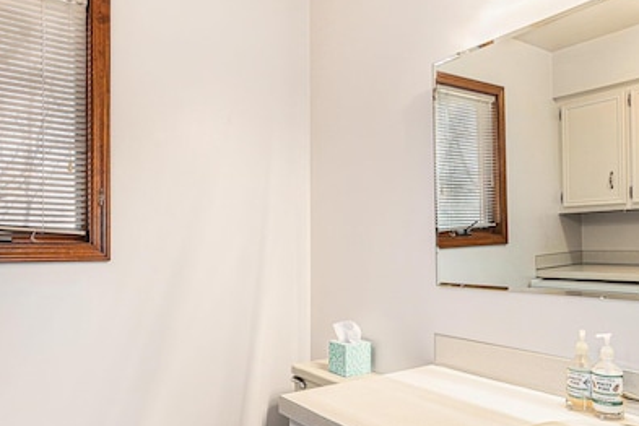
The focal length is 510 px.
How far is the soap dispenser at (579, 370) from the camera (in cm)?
123.5
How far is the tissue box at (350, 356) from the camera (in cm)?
196.7
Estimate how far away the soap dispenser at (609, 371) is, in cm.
116.2
